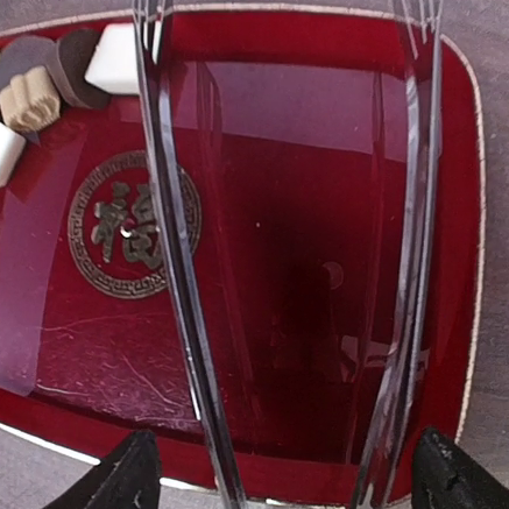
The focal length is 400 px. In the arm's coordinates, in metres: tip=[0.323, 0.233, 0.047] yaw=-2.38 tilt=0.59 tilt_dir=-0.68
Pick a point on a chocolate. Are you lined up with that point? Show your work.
Chocolate: pixel (68, 62)
Spot straight below the gripper: (291, 417)
Error right in the image ≈ -0.081 m
Error up in the image ≈ 0.128 m
Image right, in the arm's axes = (cos(yaw), sin(yaw)) = (cos(-2.38), sin(-2.38)) = (-0.724, -0.690)
Image up, in the arm's axes = (-sin(yaw), cos(yaw)) = (0.690, -0.724)
Move = error right × image right + error up × image up = -0.081 × (-0.724, -0.690) + 0.128 × (0.690, -0.724) = (0.147, -0.037) m
Goal = tip + move = (0.323, 0.233) + (0.147, -0.037) = (0.470, 0.196) m
Length of the move = √(0.147² + (-0.037)²) = 0.152 m
Lined up (within 0.02 m)? 0.152 ≥ 0.02, so no
